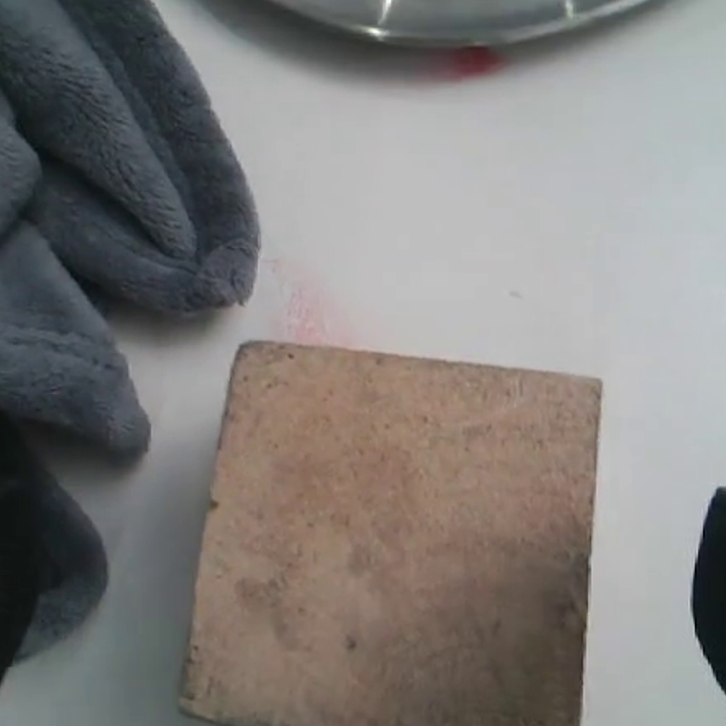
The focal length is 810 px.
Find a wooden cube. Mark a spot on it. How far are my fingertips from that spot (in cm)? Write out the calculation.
Where the fingertips would meet: pixel (365, 585), depth ≈ 12.0 cm
Wooden cube: pixel (398, 557), depth ≈ 15.4 cm
Ahead = object depth - fingertip depth = 15.4 - 12.0 = 3.4 cm
Right of the fingertips ≈ 0.7 cm
Down from the fingertips ≈ 0.4 cm
Straight-line distance = √(ahead² + right² + down²) = √(3.4² + 0.7² + 0.4²) = 3.5 cm
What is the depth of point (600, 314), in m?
0.243
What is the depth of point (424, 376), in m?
0.161
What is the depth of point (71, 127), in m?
0.224
